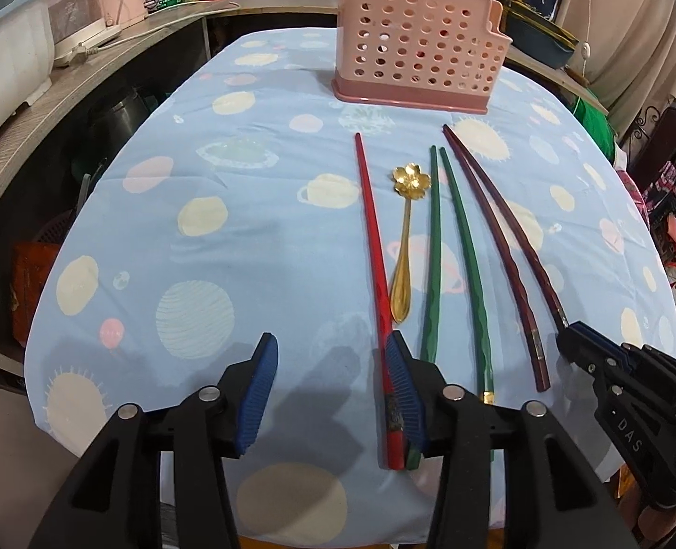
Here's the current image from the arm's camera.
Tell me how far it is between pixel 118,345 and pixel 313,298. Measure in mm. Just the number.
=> 120
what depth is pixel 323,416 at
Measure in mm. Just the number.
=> 127
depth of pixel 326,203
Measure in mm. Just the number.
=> 187
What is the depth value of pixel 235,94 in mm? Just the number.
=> 254
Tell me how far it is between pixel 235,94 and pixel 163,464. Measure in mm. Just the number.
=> 330
